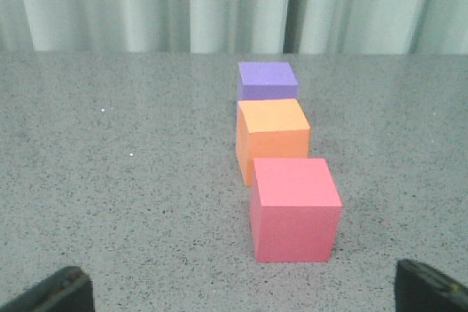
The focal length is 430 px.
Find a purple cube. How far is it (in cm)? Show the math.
Position in the image: (262, 80)
Edge pixels: (238, 81), (296, 81)
Size in the image = 296 - 238 = 58 px
Physical size: about 6.4 cm
Distance = focal length * physical size / size in the image = 430 * 6.4 / 58 = 47.4 cm
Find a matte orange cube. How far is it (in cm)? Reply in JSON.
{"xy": [272, 126], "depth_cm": 39.7}
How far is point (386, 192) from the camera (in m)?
0.43
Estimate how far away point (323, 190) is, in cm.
32.8
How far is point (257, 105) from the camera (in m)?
0.43
